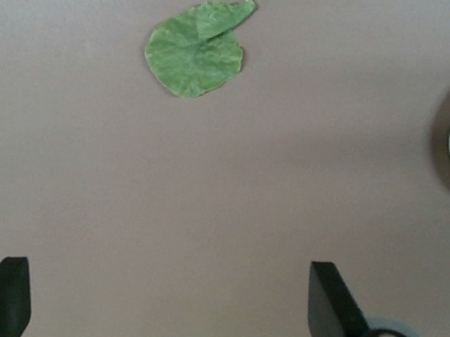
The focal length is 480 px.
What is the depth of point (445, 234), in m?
0.622
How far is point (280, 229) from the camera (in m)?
0.628
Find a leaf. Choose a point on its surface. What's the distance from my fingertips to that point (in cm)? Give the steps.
Where the fingertips would meet: at (170, 285), depth ~ 16.4 cm
Leaf: at (191, 52), depth ~ 58.6 cm
Forward = object depth - fingertip depth = 58.6 - 16.4 = 42.2 cm
Right of the fingertips ~ 0.0 cm
Down from the fingertips ~ -12.8 cm
Distance = sqrt(forward**2 + right**2 + down**2) = sqrt(42.2**2 + 0.0**2 + (-12.8)**2) = 44.1 cm
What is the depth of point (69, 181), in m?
0.626
